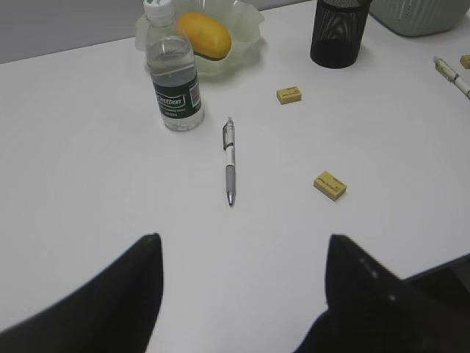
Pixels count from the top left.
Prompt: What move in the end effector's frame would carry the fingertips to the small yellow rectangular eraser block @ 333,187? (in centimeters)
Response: Move 11.0 cm to the right, 10.5 cm down and 28.2 cm forward.

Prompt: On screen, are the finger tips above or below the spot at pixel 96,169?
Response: The finger tips appear below the spot at pixel 96,169 in the photo.

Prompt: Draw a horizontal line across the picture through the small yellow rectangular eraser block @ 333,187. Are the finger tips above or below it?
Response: The finger tips appear below the small yellow rectangular eraser block @ 333,187 in the picture.

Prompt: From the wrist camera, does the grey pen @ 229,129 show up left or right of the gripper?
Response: Left, as far as I can tell.

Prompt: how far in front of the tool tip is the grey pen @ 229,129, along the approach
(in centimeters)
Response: About 37.7 cm, forward only.

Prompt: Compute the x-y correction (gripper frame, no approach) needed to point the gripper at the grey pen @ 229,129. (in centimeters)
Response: The alignment correction needed for the grey pen @ 229,129 in the tool frame is 1.3 cm to the left and 6.1 cm down.

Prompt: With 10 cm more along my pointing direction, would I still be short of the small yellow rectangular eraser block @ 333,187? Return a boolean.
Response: True

